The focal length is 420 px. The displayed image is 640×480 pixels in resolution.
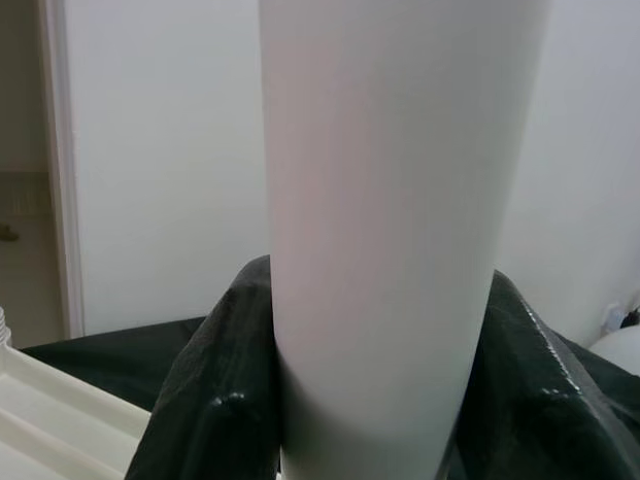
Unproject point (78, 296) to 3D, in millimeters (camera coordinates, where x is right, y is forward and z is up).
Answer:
(-297, 518, -69)

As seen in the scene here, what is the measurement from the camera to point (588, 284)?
2.804ft

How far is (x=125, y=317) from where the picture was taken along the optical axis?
1.815ft

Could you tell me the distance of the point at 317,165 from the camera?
53 millimetres

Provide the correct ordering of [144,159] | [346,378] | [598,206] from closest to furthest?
[346,378] → [144,159] → [598,206]

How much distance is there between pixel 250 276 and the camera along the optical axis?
74 millimetres

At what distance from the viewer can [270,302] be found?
0.227ft

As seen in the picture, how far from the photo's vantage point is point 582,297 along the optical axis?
86.3 centimetres

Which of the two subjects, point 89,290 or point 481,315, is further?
point 89,290

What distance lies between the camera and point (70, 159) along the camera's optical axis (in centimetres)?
45.8

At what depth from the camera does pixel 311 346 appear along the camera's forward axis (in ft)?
0.193

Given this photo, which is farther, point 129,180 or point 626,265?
point 626,265

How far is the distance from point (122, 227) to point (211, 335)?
50.4 cm

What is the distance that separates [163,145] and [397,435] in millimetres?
483

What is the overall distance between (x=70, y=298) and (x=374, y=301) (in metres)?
0.561

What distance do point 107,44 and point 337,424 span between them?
0.479 m

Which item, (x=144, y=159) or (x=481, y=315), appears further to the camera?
(x=144, y=159)

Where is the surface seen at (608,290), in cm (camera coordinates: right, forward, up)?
(61.7, 89.0, -10.9)

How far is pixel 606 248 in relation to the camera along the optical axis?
0.831 metres

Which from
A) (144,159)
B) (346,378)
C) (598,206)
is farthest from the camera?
(598,206)

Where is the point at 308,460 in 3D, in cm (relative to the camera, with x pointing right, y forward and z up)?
(-0.2, 6.8, -3.6)

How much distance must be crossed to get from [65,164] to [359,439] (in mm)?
500

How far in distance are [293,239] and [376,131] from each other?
18 mm
